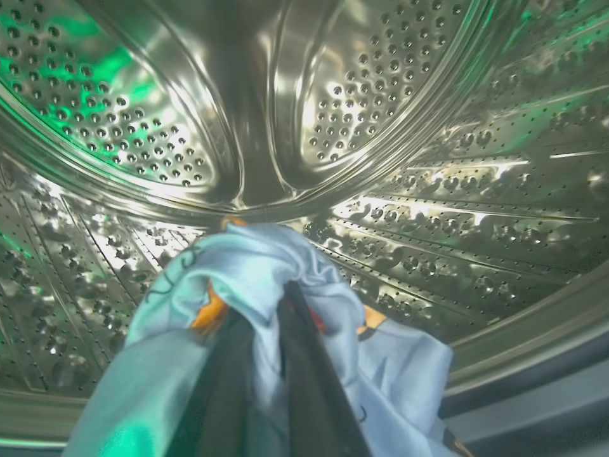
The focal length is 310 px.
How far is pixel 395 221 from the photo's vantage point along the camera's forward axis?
33.5cm

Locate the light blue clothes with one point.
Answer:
[252,260]

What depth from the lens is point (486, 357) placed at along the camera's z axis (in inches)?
5.67

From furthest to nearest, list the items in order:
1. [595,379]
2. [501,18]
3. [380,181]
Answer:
1. [380,181]
2. [501,18]
3. [595,379]

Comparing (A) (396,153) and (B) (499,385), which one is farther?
(A) (396,153)

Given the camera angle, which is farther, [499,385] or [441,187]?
[441,187]

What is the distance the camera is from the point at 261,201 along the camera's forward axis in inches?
15.29

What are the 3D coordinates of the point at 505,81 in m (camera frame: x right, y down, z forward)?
(0.179, -0.131, 0.282)

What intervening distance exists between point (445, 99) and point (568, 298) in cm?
24.2

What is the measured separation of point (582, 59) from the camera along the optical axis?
0.765 feet

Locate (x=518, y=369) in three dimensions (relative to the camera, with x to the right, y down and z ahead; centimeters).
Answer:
(8.6, 5.7, 13.2)

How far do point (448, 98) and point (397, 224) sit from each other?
136mm

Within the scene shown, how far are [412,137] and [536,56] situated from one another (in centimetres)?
12.1

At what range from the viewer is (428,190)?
0.322 metres

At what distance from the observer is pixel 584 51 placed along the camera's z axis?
0.231 m

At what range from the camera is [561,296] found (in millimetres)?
143

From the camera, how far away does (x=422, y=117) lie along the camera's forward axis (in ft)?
1.097

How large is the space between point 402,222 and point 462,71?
155 mm
